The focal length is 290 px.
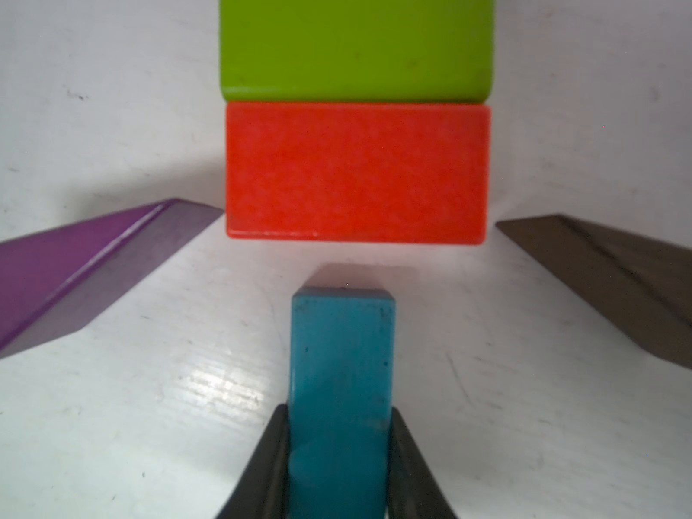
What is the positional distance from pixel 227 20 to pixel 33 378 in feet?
0.402

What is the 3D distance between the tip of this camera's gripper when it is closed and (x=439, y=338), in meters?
0.044

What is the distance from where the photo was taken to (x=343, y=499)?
8.1 centimetres

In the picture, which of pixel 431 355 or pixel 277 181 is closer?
pixel 277 181

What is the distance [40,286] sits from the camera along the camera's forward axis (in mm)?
67

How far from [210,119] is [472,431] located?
12.9 cm

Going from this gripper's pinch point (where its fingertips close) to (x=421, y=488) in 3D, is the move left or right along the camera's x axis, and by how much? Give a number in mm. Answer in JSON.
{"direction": "right", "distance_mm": 20}

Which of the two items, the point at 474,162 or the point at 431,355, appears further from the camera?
the point at 431,355

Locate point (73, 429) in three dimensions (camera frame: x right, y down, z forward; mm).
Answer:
(-94, 54, 96)

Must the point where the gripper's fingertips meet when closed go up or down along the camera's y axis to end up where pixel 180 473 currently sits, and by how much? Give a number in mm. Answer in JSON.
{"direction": "down", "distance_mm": 19}

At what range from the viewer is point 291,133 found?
65 mm

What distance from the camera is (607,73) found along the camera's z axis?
0.096 m

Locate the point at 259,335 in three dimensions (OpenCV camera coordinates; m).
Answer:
(-0.029, 0.024, 0.097)

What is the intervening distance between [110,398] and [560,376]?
0.152 metres

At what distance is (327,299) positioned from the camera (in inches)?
3.19

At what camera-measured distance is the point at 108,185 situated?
0.297 ft

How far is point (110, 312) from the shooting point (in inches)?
3.70

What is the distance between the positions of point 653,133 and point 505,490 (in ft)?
0.390

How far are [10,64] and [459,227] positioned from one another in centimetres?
14.5

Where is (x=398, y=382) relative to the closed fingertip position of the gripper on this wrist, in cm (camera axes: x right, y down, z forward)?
(2.2, -1.2, 0.4)

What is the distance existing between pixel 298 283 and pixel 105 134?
0.252 feet

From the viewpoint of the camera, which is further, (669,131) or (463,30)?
(669,131)

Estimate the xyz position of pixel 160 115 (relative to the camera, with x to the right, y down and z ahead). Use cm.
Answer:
(-6.0, -4.3, 9.0)

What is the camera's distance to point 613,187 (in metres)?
0.098

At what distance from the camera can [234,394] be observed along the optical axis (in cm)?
9.8
